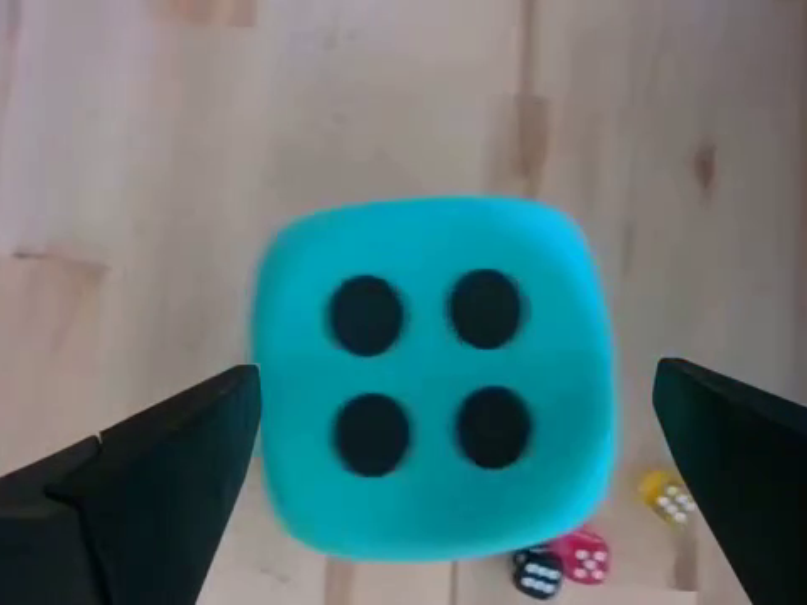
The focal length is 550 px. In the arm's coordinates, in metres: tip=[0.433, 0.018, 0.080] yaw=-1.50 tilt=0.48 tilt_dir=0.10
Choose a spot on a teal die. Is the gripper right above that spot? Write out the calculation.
Teal die: at (434, 338)
Spot straight below the gripper: (470, 390)
Offset right in the picture ~ -0.007 m
Offset up in the picture ~ 0.011 m
Picture right, in the arm's axes = (cos(yaw), sin(yaw)) = (cos(-1.50), sin(-1.50)) = (0.071, -0.997)
Picture up, in the arm's axes = (-sin(yaw), cos(yaw)) = (0.997, 0.071)
Move = offset right * picture right + offset up * picture up = -0.007 * (0.071, -0.997) + 0.011 * (0.997, 0.071) = (0.010, 0.008) m
Goal = tip + move = (0.433, 0.018) + (0.010, 0.008) = (0.443, 0.026) m
Distance to move = sqrt(0.010**2 + 0.008**2) = 0.013 m
Lined up (within 0.02 m)? 0.013 < 0.02, so yes
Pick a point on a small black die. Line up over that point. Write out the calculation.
Small black die: at (540, 568)
Spot straight below the gripper: (470, 390)
Offset right in the picture ~ 0.029 m
Offset up in the picture ~ -0.062 m
Picture right, in the arm's axes = (cos(yaw), sin(yaw)) = (cos(-1.50), sin(-1.50)) = (0.071, -0.997)
Picture up, in the arm's axes = (-sin(yaw), cos(yaw)) = (0.997, 0.071)
Move = offset right * picture right + offset up * picture up = 0.029 * (0.071, -0.997) + (-0.062) * (0.997, 0.071) = (-0.060, -0.033) m
Goal = tip + move = (0.433, 0.018) + (-0.060, -0.033) = (0.373, -0.015) m
Distance to move = sqrt((-0.060)**2 + (-0.033)**2) = 0.068 m
Lined up before the move (within 0.02 m)? 0.068 >= 0.02, so no
